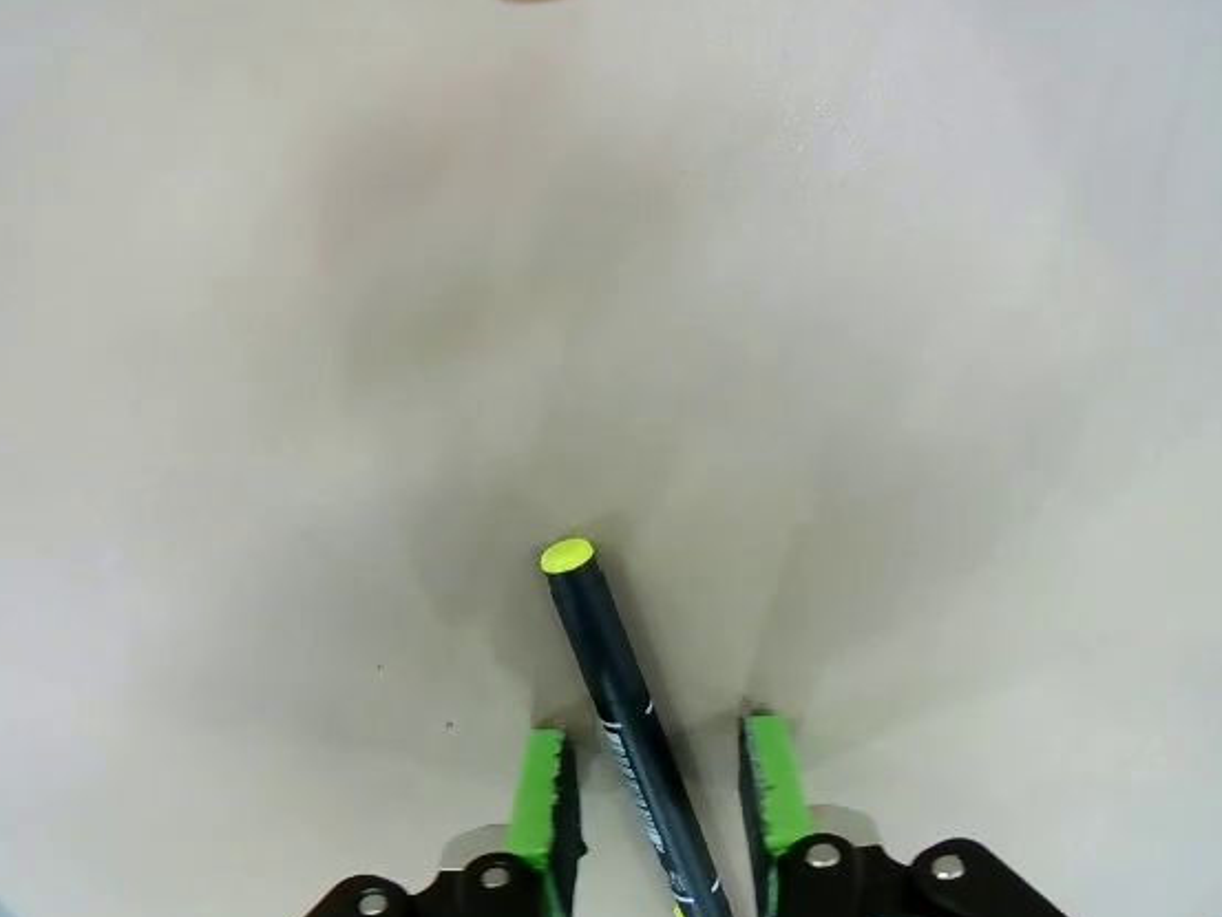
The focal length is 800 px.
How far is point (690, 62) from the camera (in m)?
0.107
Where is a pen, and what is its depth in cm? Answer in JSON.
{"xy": [644, 767], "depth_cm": 14.9}
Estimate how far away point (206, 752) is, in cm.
16.5
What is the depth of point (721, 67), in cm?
10.7
